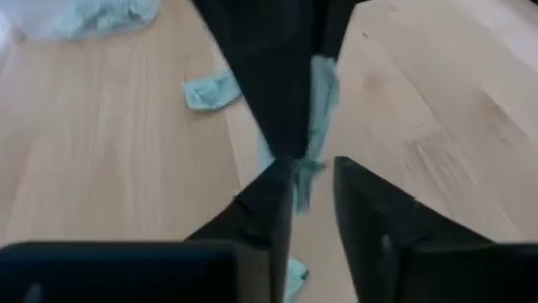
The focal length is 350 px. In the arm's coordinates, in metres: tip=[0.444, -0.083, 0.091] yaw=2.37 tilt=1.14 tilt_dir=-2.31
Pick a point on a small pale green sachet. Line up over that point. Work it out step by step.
Small pale green sachet: pixel (321, 108)
Where the gripper would land: (313, 282)
Offset right in the image ≈ 0.005 m
Offset up in the image ≈ 0.019 m
Image right, in the arm's axes = (cos(yaw), sin(yaw)) = (cos(2.37), sin(2.37)) = (-0.717, 0.697)
Image up, in the arm's axes = (-sin(yaw), cos(yaw)) = (-0.697, -0.717)
Move = offset right × image right + offset up × image up = 0.005 × (-0.717, 0.697) + 0.019 × (-0.697, -0.717) = (-0.017, -0.010) m
New position = tip + move = (0.444, -0.083) + (-0.017, -0.010) = (0.427, -0.093) m
Length of the move = √((-0.017)² + (-0.010)²) = 0.01972 m
Already lined up (within 0.02 m)? 0.01972 < 0.02, so yes
